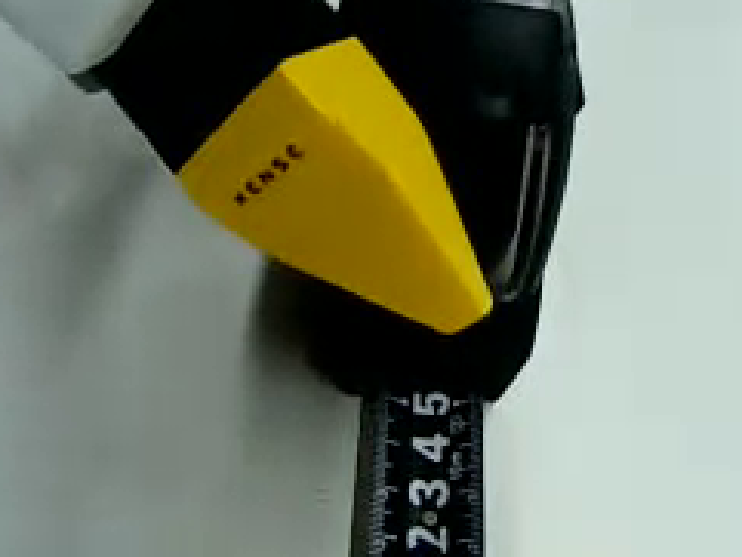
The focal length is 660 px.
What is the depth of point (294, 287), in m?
0.168
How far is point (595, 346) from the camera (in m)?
0.162
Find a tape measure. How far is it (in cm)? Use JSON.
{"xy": [423, 503], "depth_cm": 12.7}
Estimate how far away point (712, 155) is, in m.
0.204
